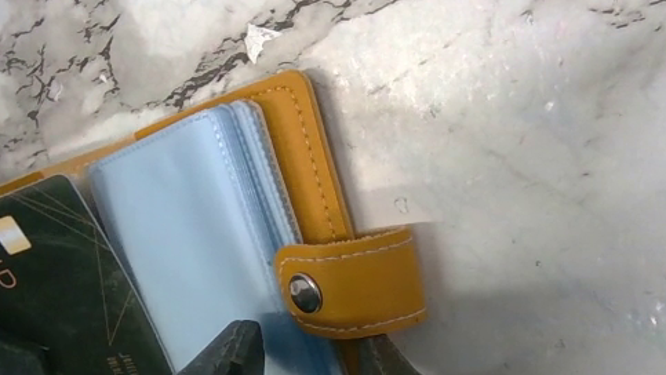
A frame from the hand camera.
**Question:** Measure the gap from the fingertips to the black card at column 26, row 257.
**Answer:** about 9.1 cm

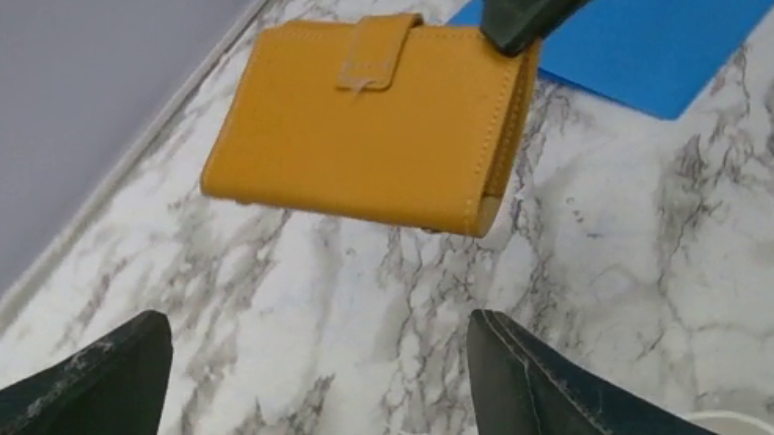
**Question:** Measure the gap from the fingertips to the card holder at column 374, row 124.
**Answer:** about 9.6 cm

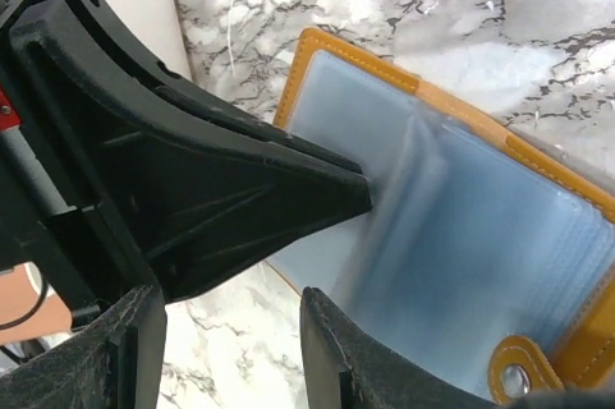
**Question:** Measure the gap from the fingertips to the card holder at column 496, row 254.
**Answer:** about 8.1 cm

